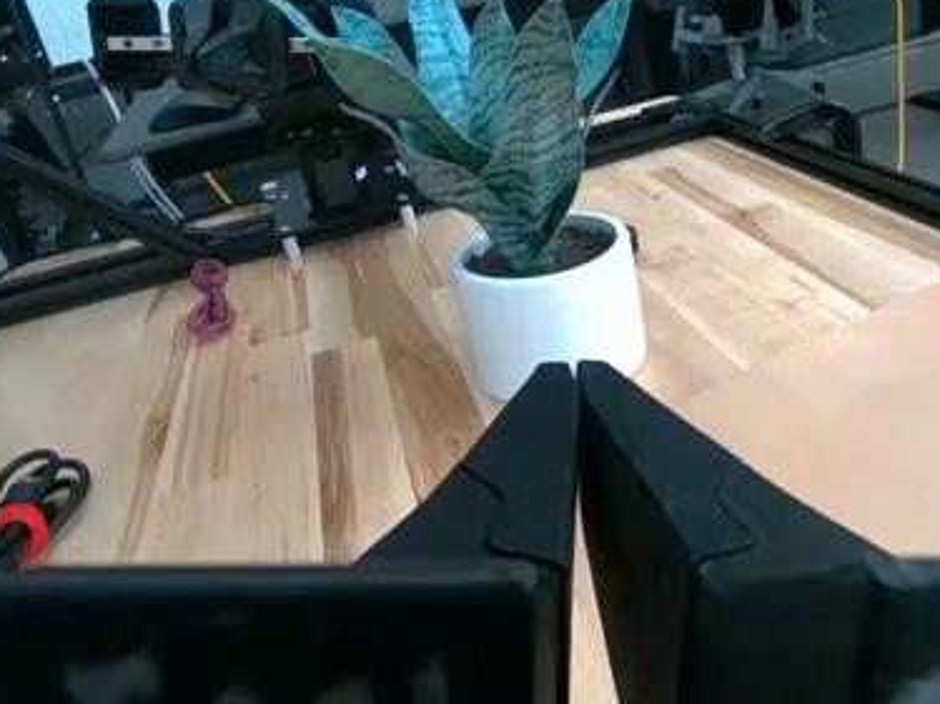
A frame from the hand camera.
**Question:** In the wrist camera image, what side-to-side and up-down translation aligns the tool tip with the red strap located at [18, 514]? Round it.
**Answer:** Left by 9 inches, down by 8 inches.

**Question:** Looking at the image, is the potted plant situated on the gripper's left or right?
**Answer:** Left.

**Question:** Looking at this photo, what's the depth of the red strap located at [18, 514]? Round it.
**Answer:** 15 inches.

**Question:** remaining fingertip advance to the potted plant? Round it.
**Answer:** 12 inches.

